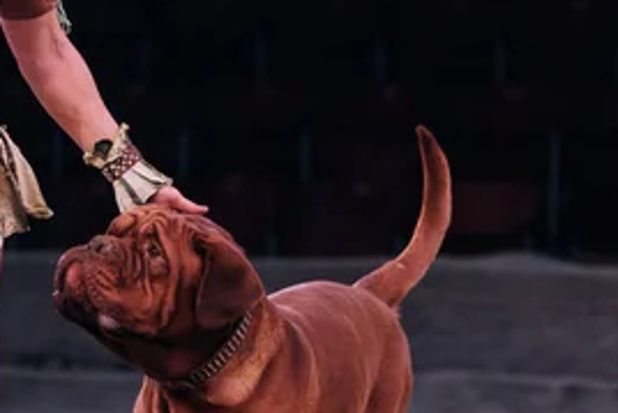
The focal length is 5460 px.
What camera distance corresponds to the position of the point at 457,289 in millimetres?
17782

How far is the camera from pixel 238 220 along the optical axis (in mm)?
20878

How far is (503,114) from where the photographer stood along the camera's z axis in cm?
2122

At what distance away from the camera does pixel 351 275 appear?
17.7m

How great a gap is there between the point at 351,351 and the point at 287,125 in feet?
42.1

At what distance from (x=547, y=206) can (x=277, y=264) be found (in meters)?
3.83

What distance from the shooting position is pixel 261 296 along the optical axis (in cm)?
839

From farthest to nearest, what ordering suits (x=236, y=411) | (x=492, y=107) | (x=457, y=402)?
(x=492, y=107) → (x=457, y=402) → (x=236, y=411)

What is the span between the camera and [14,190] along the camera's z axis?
8.06 metres

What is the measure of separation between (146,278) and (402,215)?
41.6 feet

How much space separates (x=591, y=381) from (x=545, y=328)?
0.81 ft

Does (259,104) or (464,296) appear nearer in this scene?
(464,296)

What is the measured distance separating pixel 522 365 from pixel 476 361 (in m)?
0.15

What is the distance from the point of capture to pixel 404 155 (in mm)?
21284

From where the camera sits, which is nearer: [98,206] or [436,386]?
[436,386]

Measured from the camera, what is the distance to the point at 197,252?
8.33 m

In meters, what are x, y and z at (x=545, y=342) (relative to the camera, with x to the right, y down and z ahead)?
(0.77, 0.44, 17.75)

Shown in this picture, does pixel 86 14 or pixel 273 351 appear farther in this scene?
pixel 86 14

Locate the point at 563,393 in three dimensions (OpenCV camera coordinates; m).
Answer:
(0.82, 0.60, 17.59)

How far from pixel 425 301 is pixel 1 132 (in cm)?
958

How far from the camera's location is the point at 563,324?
17.7m

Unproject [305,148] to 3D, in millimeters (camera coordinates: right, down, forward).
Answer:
(-14, -231, 21919)

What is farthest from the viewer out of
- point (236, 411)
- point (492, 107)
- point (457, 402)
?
point (492, 107)
